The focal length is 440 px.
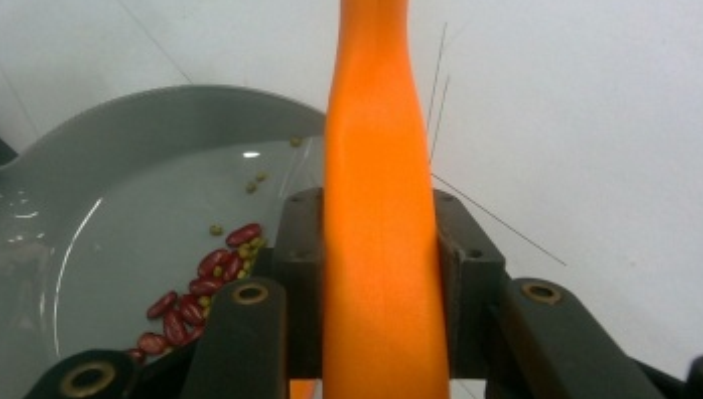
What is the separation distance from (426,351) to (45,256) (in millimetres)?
204

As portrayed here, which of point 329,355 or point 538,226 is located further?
point 538,226

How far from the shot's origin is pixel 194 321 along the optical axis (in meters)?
0.19

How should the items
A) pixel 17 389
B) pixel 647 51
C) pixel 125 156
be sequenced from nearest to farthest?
1. pixel 17 389
2. pixel 125 156
3. pixel 647 51

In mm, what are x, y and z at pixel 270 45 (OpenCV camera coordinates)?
(-50, -96, 270)

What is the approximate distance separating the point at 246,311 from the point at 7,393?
16.4 cm

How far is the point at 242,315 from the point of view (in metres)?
0.07

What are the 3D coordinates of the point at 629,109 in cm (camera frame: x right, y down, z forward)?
(13.9, -4.5, 22.5)

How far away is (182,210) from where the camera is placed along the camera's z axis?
0.712 feet

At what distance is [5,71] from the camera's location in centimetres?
28.0

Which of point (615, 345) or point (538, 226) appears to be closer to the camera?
point (615, 345)

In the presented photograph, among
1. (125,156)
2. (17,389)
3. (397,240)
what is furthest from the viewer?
(125,156)

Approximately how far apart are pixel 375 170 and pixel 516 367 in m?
0.04

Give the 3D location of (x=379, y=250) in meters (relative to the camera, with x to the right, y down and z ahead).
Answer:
(0.005, 0.010, 0.083)

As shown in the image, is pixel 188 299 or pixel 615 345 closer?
pixel 615 345

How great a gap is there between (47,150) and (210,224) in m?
0.08

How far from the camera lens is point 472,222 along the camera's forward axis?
0.09 meters

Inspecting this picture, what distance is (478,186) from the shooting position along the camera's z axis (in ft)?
0.69

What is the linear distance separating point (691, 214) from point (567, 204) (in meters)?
0.05

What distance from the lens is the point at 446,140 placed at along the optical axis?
22.5cm

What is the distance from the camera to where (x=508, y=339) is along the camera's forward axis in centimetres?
6.8

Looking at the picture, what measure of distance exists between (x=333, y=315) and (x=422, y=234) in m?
0.02

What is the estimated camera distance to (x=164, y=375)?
62 millimetres
